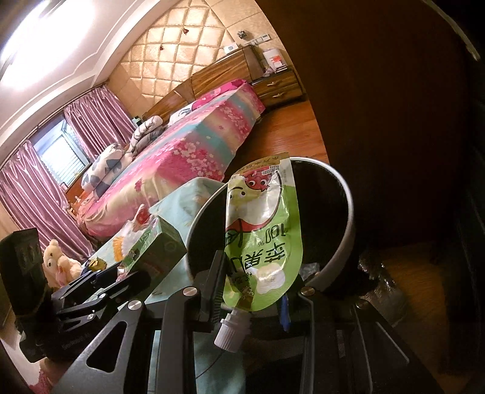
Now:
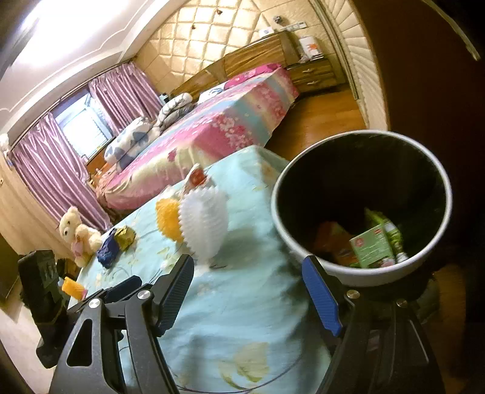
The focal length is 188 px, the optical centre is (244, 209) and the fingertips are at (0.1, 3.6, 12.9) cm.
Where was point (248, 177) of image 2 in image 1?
[183, 213]
